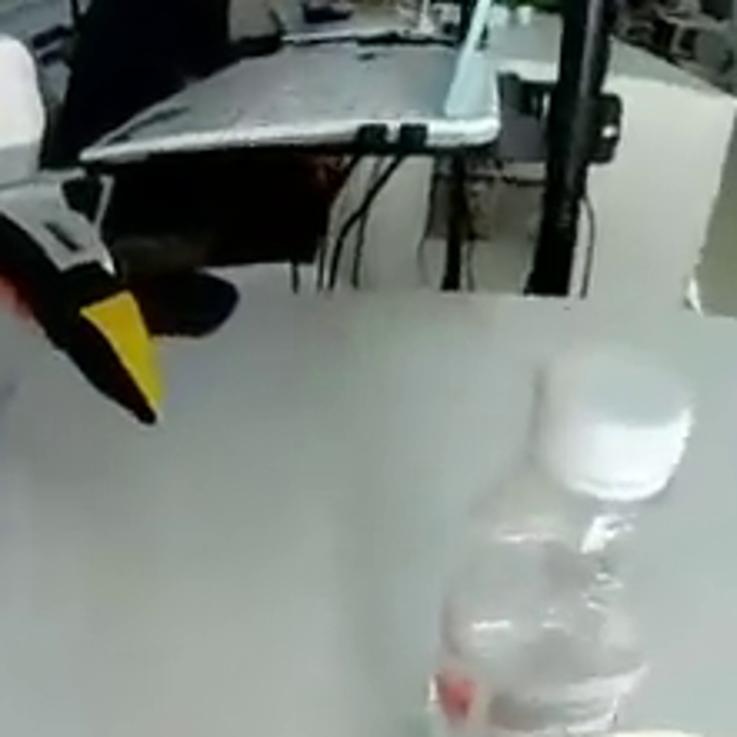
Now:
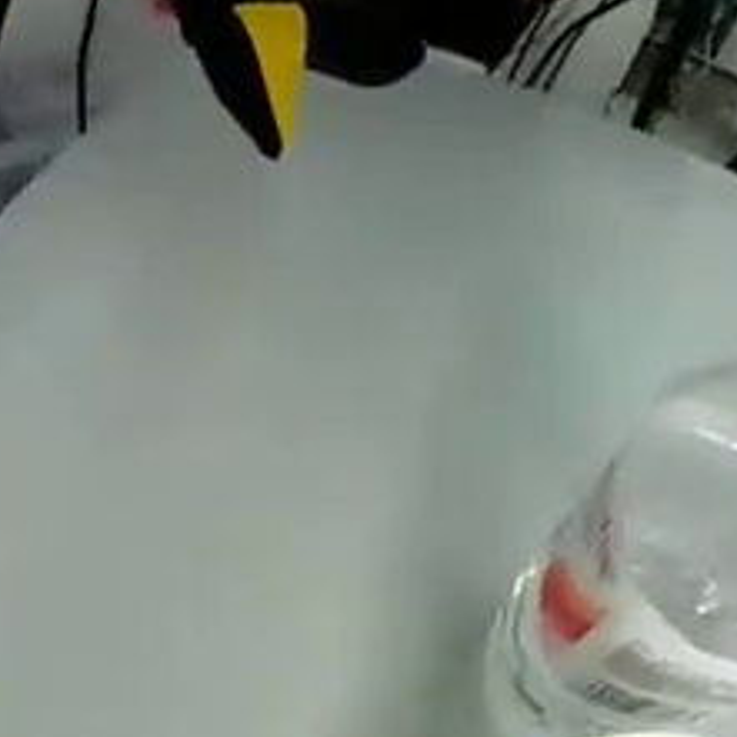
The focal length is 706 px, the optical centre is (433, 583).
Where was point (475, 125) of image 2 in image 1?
[300, 336]
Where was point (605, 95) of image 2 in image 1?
[413, 248]
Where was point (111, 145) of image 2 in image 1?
[17, 441]
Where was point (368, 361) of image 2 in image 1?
[274, 568]
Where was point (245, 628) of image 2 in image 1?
out of view
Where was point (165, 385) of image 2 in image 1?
[122, 633]
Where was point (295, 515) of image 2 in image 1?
[255, 703]
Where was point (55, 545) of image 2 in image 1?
out of view
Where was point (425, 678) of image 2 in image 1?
out of view
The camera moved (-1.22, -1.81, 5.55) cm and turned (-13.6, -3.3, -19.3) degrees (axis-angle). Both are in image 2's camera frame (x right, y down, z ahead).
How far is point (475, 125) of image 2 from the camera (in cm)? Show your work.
In image 1: (300, 336)
Lens distortion: too large to triangulate
Depth ≈ 34.0 cm
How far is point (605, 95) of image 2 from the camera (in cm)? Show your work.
In image 1: (413, 248)
Lens distortion: too large to triangulate
Depth ≈ 141.3 cm
